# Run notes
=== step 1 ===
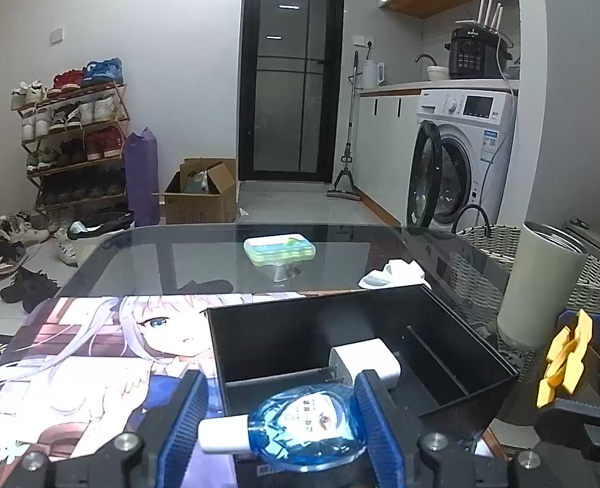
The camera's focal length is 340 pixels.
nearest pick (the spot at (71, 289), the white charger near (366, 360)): the white charger near (366, 360)
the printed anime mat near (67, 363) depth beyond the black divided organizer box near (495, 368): 5 cm
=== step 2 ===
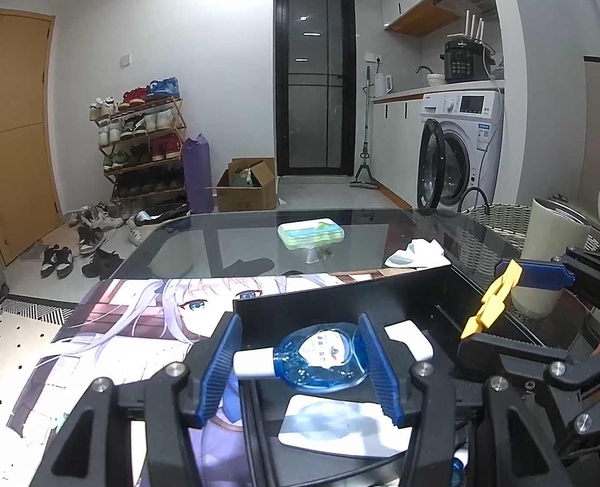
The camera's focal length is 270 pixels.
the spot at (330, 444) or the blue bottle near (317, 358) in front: the blue bottle near (317, 358)
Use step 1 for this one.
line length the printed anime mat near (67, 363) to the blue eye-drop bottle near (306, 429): 26 cm
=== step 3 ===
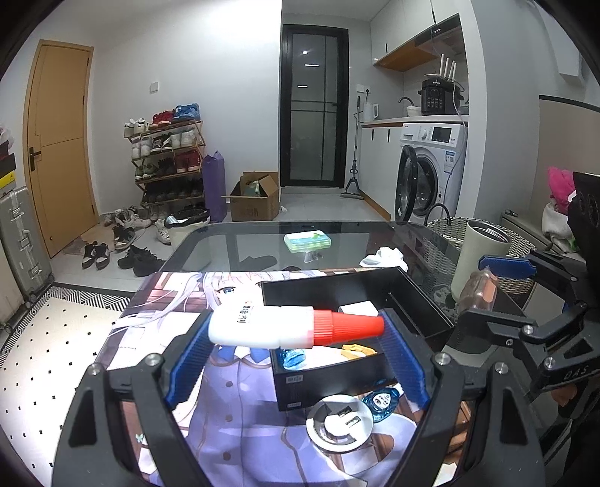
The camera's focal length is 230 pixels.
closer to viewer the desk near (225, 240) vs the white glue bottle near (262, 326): the white glue bottle
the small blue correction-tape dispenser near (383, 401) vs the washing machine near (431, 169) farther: the washing machine
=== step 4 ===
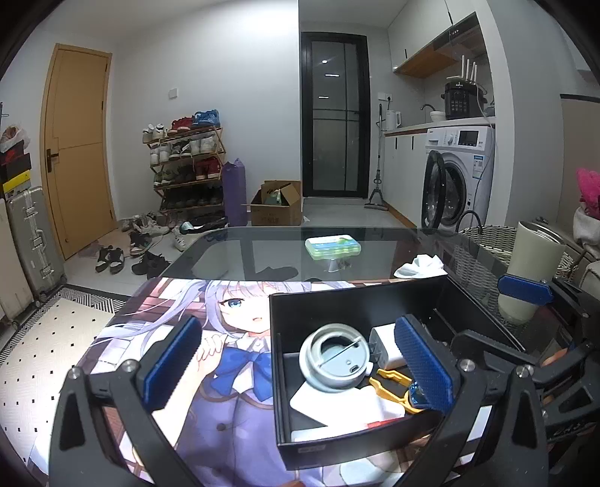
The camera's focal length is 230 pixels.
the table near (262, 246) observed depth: 45 cm
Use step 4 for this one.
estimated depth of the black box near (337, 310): 19 cm
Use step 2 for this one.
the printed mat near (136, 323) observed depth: 23 cm
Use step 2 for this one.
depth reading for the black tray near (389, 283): 19 cm
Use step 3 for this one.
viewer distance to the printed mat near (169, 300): 32 cm
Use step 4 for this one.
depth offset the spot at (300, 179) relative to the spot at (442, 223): 87 cm
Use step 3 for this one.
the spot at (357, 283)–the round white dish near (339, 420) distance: 16 cm
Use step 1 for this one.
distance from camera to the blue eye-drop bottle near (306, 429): 9 cm
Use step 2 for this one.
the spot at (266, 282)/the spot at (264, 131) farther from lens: the spot at (264, 131)
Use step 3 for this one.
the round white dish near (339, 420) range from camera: 16 cm
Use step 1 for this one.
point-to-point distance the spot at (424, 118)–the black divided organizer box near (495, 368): 142 cm
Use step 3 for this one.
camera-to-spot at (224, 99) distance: 160 cm
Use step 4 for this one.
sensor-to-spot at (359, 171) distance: 249 cm
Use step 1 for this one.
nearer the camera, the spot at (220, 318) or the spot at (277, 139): the spot at (220, 318)
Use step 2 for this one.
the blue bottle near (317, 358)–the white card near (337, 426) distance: 8 cm
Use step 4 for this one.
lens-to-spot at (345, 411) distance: 14 cm
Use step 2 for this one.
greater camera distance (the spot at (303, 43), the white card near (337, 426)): the spot at (303, 43)
